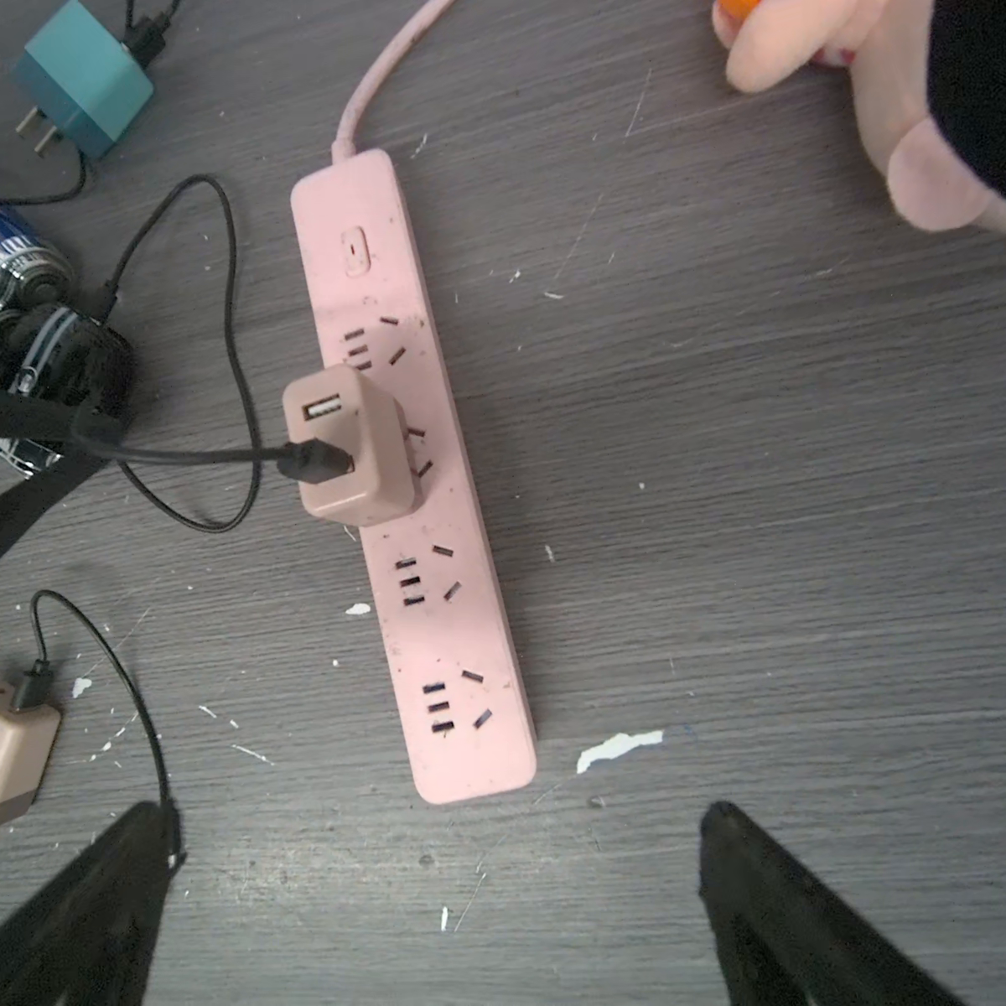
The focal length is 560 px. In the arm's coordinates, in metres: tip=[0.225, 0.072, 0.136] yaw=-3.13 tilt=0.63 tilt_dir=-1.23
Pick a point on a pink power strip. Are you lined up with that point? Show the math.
Pink power strip: at (438, 598)
Going straight down, the gripper lands at: (523, 707)
Gap right in the picture ≈ -0.031 m
Gap up in the picture ≈ 0.033 m
Picture right, in the arm's axes = (cos(yaw), sin(yaw)) = (cos(-3.13), sin(-3.13)) = (-1.000, -0.012)
Picture up, in the arm's axes = (-sin(yaw), cos(yaw)) = (0.012, -1.000)
Move = gap right · picture right + gap up · picture up = -0.031 · (-1.000, -0.012) + 0.033 · (0.012, -1.000) = (0.031, -0.033) m
Goal = tip + move = (0.225, 0.072) + (0.031, -0.033) = (0.256, 0.039) m
Length of the move = √(0.031² + (-0.033)²) = 0.045 m
Lined up (within 0.02 m)? 0.045 ≥ 0.02, so no
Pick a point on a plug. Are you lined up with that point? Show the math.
Plug: at (80, 71)
Going straight down, the gripper lands at: (523, 707)
Gap right in the picture ≈ -0.194 m
Gap up in the picture ≈ 0.250 m
Picture right, in the arm's axes = (cos(yaw), sin(yaw)) = (cos(-3.13), sin(-3.13)) = (-1.000, -0.012)
Picture up, in the arm's axes = (-sin(yaw), cos(yaw)) = (0.012, -1.000)
Move = gap right · picture right + gap up · picture up = -0.194 · (-1.000, -0.012) + 0.250 · (0.012, -1.000) = (0.197, -0.248) m
Goal = tip + move = (0.225, 0.072) + (0.197, -0.248) = (0.422, -0.176) m
Length of the move = √(0.197² + (-0.248)²) = 0.317 m
Lined up (within 0.02 m)? 0.317 ≥ 0.02, so no
